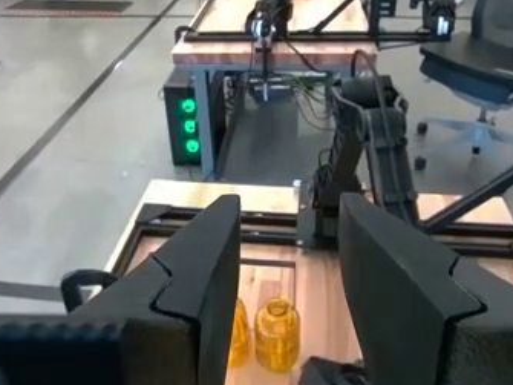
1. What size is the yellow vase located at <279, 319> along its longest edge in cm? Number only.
10.1
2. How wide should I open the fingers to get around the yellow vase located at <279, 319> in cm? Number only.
5.7
